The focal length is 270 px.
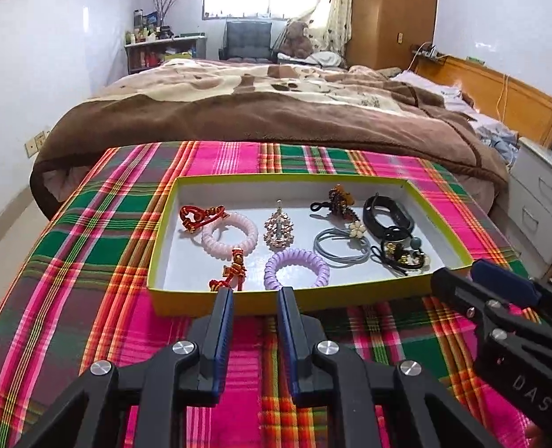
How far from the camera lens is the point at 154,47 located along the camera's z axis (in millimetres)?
2068

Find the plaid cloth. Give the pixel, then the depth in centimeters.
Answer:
(84, 269), 20.3 centimeters

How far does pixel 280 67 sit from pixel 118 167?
1282mm

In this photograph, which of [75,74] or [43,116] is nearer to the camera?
[43,116]

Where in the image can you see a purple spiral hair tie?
[297,269]

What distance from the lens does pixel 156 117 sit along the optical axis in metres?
0.66

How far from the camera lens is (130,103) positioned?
2.247ft

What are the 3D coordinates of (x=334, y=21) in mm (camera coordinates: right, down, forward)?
(633, -2074, 2189)

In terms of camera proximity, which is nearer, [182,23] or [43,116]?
[43,116]

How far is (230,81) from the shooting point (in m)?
0.97

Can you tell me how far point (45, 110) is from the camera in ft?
3.56

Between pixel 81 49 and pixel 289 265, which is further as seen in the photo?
pixel 81 49

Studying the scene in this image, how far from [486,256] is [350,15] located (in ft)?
9.48

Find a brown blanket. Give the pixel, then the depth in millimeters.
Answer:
(262, 109), 764 millimeters

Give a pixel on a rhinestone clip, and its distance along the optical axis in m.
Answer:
(278, 230), 0.260 m

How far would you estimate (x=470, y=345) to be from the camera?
0.576 ft

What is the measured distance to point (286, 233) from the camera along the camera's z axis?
261 millimetres

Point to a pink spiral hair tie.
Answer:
(229, 235)

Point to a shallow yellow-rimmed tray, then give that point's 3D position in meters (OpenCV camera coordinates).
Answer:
(293,179), at (0.019, -0.049, 0.298)

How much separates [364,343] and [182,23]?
3124 millimetres

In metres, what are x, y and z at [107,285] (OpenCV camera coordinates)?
(-0.141, 0.052, 0.194)

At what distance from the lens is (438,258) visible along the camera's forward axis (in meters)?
0.26

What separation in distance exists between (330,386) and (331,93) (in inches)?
46.10
